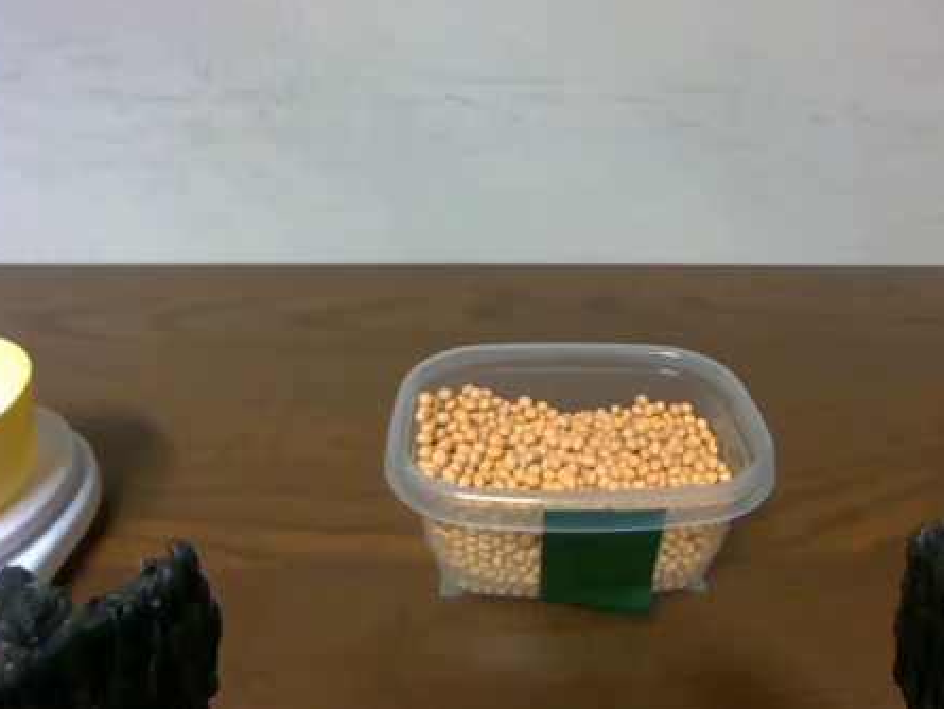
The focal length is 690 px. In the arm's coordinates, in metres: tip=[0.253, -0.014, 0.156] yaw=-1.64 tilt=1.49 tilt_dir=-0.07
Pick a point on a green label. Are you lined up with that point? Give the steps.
Green label: at (605, 565)
Going straight down, the gripper lands: below the picture
Gap right in the picture ~ 0.026 m
Gap up in the picture ~ 0.135 m
Picture right, in the arm's axes = (cos(yaw), sin(yaw)) = (cos(-1.64), sin(-1.64)) = (-0.069, -0.998)
Picture up, in the arm's axes = (-sin(yaw), cos(yaw)) = (0.998, -0.069)
Move = gap right * picture right + gap up * picture up = 0.026 * (-0.069, -0.998) + 0.135 * (0.998, -0.069) = (0.133, -0.035) m
New position = tip + move = (0.253, -0.014) + (0.133, -0.035) = (0.386, -0.049) m
Distance to move = sqrt(0.133**2 + (-0.035)**2) = 0.138 m
Lined up (within 0.02 m)? 0.138 >= 0.02, so no
